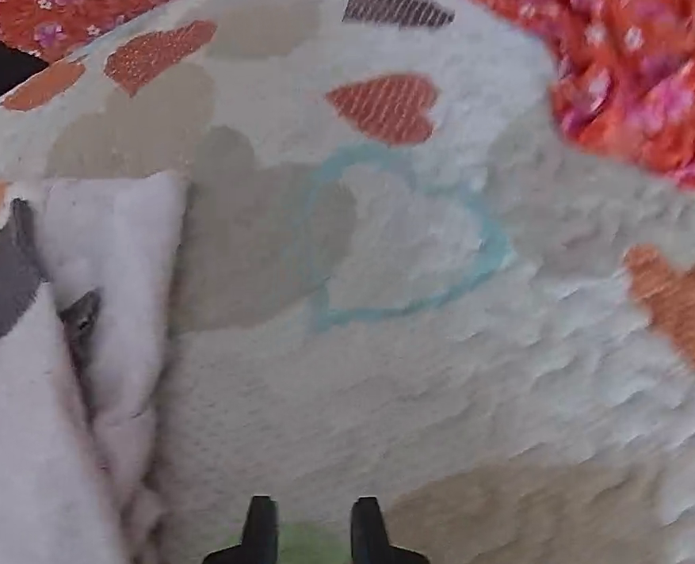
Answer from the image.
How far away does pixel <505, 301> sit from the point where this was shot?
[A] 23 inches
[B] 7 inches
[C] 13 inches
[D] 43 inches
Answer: [B]
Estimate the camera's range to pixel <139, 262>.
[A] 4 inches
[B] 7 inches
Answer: [B]
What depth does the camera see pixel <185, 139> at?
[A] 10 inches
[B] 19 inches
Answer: [A]
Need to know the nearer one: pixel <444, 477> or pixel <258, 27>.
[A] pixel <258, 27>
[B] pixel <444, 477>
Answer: [B]
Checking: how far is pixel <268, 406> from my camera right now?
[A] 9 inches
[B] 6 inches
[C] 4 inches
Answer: [B]
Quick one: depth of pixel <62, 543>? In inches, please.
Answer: 5 inches
